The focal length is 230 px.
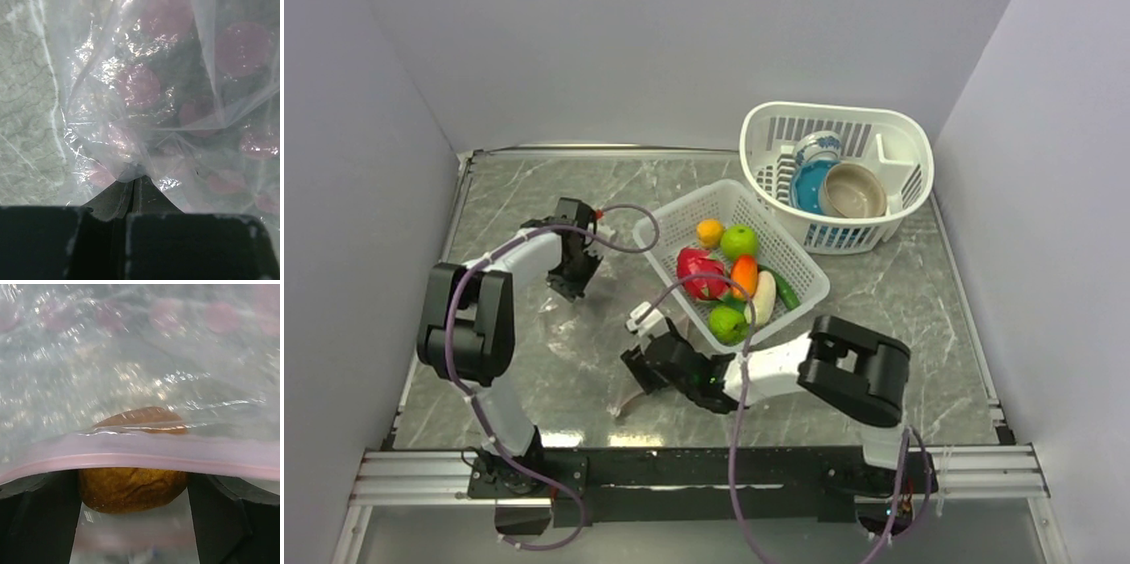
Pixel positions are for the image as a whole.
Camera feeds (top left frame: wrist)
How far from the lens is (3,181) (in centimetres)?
21.5

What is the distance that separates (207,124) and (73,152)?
0.101 m

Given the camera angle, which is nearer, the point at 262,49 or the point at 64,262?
the point at 64,262

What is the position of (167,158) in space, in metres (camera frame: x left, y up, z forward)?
(-0.019, -0.013, 0.156)

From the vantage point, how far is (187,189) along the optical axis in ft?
0.559

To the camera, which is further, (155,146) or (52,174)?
(52,174)

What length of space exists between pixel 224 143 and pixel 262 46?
58mm

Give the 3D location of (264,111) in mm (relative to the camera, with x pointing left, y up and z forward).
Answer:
(-70, 16, 126)

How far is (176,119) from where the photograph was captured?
0.453 feet

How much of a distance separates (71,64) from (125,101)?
0.122ft

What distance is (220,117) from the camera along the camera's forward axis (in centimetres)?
13.2

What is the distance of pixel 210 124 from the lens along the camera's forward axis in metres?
0.136

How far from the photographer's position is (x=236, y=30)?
0.105 m

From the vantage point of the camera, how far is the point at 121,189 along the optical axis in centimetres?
9.8

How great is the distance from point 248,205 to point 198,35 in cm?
13.0

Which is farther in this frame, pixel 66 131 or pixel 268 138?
pixel 66 131

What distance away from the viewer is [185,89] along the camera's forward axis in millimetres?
126
